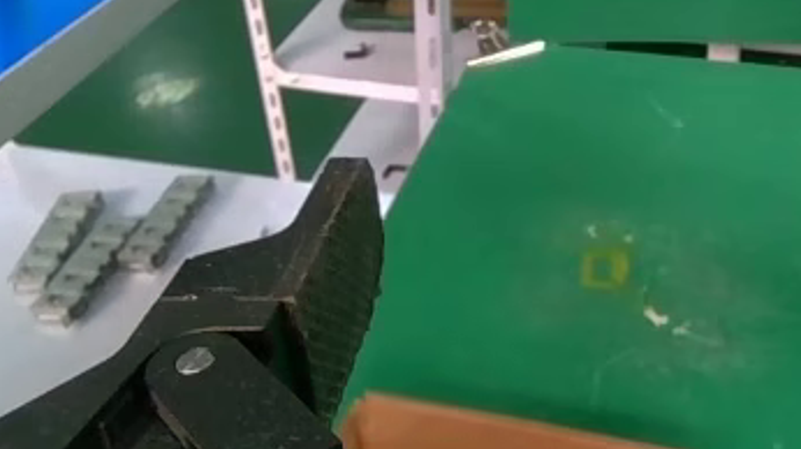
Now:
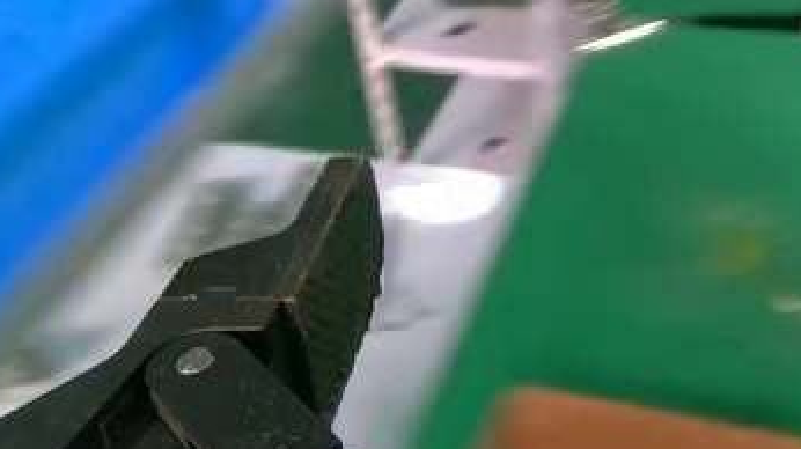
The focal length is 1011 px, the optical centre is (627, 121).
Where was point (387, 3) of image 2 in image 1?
[286, 24]
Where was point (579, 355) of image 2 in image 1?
[442, 365]
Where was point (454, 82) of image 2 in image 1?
[356, 107]
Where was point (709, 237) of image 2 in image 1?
[581, 250]
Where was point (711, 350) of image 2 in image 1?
[576, 361]
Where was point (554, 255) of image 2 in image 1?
[424, 267]
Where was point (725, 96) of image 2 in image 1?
[607, 114]
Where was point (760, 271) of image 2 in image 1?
[629, 285]
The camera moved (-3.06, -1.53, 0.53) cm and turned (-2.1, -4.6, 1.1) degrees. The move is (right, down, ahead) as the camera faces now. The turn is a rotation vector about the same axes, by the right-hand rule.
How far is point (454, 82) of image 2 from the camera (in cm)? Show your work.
Same point in image 1: (356, 107)
Lens distortion: small
With the camera's turn undone = (356, 107) rotated by (2.1, 4.6, -1.1) degrees = (441, 75)
Disparity in x = 441 - 454 = -13 px
Pixels from centre = 441 - 627 = -186 px
Depth = (focal length × move right - pixels from centre × move ahead) / disparity = (1011 × (-3.06) - (-186) × 0.53) / (-13) = (-3093.66 - (-98.58)) / (-13) = -2995.08 / (-13) = 230.4 cm
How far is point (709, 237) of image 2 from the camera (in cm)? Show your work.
Same point in image 1: (581, 250)
Lens distortion: small
With the camera's turn undone = (581, 250) rotated by (2.1, 4.6, -1.1) degrees = (664, 213)
Disparity in x = 664 - 709 = -45 px
Pixels from centre = 664 - 627 = 37 px
Depth = (focal length × move right - pixels from centre × move ahead) / disparity = (1011 × (-3.06) - 37 × 0.53) / (-45) = (-3093.66 - 19.61) / (-45) = -3113.27 / (-45) = 69.2 cm
